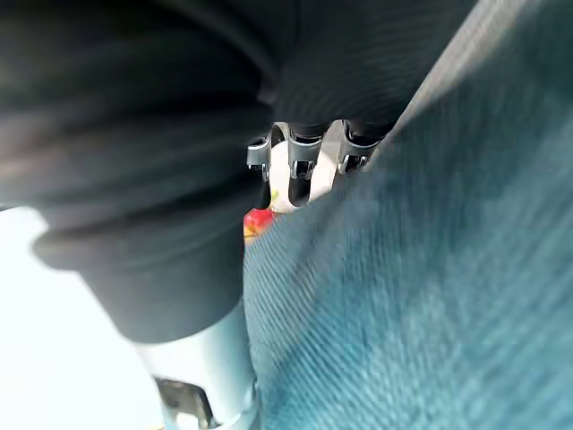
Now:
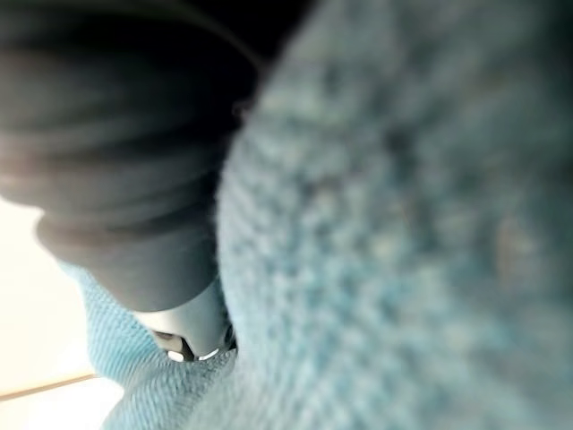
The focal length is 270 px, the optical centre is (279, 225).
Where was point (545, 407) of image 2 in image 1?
out of view
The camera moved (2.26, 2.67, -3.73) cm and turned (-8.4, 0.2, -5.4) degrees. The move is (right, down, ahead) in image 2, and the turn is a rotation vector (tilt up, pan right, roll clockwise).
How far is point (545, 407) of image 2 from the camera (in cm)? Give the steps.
Match in image 1: out of view, so can't triangulate
Estimated depth ≈ 2.7 cm
